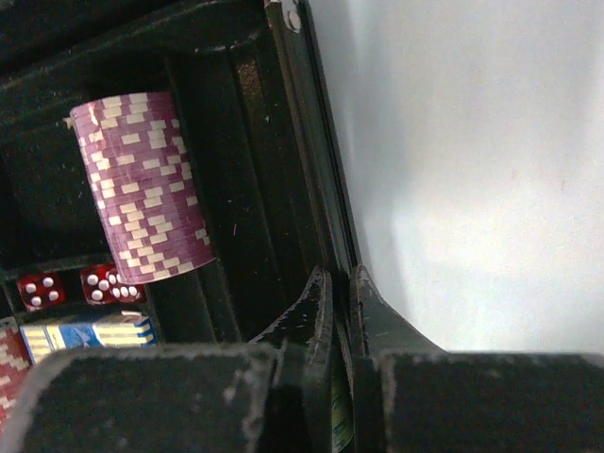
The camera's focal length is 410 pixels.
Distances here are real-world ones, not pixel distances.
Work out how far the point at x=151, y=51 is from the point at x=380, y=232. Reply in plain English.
About 4.4 inches, straight-line.
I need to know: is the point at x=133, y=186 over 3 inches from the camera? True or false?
true
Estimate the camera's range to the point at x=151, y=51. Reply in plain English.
Approximately 6.2 inches.
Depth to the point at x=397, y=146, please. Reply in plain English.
About 6.0 inches from the camera.
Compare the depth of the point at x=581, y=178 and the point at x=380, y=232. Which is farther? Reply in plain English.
It's the point at x=380, y=232.
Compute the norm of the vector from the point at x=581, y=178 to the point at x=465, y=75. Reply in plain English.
That's roughly 2.1 inches.
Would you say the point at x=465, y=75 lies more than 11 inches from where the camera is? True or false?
false
